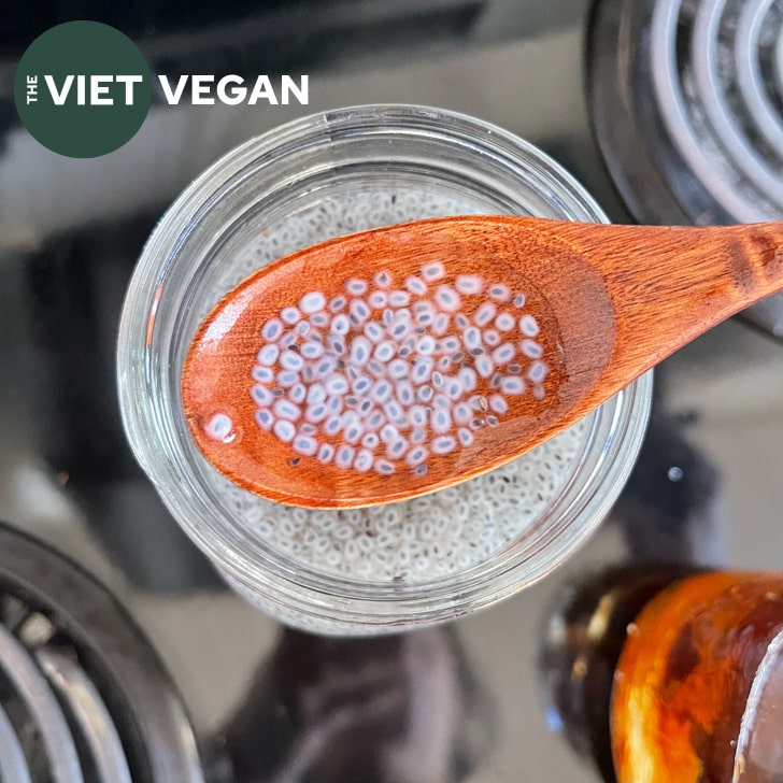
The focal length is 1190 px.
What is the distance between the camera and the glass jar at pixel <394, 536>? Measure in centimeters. about 19.0 cm
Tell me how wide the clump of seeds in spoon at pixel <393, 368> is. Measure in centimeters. about 3.1 cm
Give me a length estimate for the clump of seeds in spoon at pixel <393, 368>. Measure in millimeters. about 52 mm
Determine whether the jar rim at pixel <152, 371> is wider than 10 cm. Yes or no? no
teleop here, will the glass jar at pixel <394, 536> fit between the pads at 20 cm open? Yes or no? yes
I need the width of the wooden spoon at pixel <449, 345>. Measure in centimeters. about 3.8 cm
